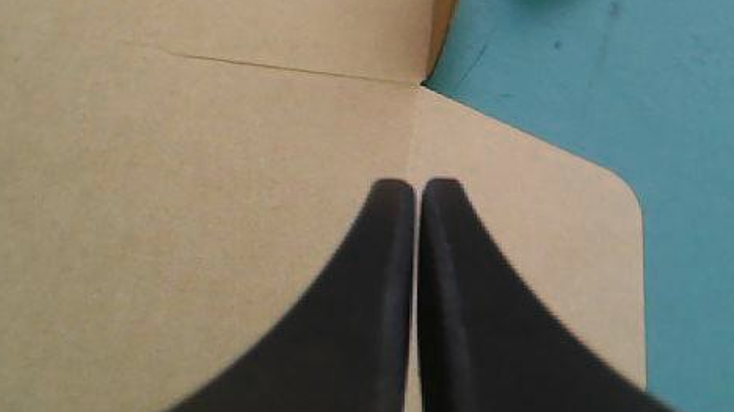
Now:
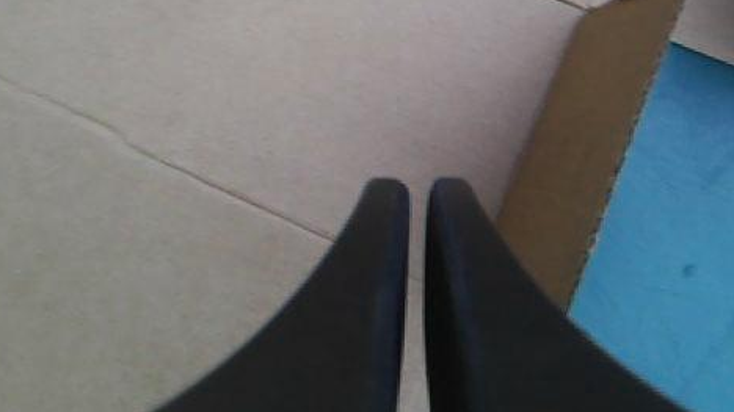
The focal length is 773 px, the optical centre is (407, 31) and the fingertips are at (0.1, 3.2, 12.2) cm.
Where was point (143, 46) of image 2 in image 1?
[167, 0]
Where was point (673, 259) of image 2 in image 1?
[545, 42]
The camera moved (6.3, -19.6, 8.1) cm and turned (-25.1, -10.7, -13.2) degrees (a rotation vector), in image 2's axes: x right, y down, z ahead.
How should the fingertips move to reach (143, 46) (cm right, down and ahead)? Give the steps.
Same point in image 1: (167, 0)
Lens distortion: small
With the camera's turn undone = (167, 0) rotated by (25.1, 10.7, 13.2) degrees = (354, -404)
Parallax in y = -404 - 46 = -450 px
Pixels from centre = -404 - 31 = -435 px
Depth = (focal length × move down - pixels from centre × move ahead) / parallax = (773 × (-19.6) - (-435) × 8.1) / (-450) = (-15150.8 - (-3523.5)) / (-450) = -11627.3 / (-450) = 25.8 cm
Right of the camera = (x - centre x) × depth / focal length = (143 - 407) × 25.8 / 773 = -8.8 cm
Down from the camera = (y - centre y) × depth / focal length = (46 - 31) × 25.8 / 773 = 0.5 cm
From the fingertips = (right, down, depth) - fingertips = (-8.8, 0.5, 25.8) - (0.1, 3.2, 12.2) = (-8.9, -2.7, 13.6) cm
Between the fingers? no
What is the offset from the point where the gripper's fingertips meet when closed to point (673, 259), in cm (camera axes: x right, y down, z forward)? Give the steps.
Same point in image 1: (545, 42)
Lens distortion: small
With the camera's turn undone = (545, 42) rotated by (25.1, 10.7, 13.2) degrees = (758, -268)
Parallax in y = -268 - 259 = -527 px
Pixels from centre = -268 - 31 = -299 px
Depth = (focal length × move down - pixels from centre × move ahead) / parallax = (773 × (-19.6) - (-299) × 8.1) / (-527) = (-15150.8 - (-2421.9)) / (-527) = -12728.9 / (-527) = 24.2 cm
Right of the camera = (x - centre x) × depth / focal length = (673 - 407) × 24.2 / 773 = 8.3 cm
Down from the camera = (y - centre y) × depth / focal length = (259 - 31) × 24.2 / 773 = 7.1 cm
From the fingertips = (right, down, depth) - fingertips = (8.3, 7.1, 24.2) - (0.1, 3.2, 12.2) = (8.2, 3.9, 12.0) cm
Between the fingers? no
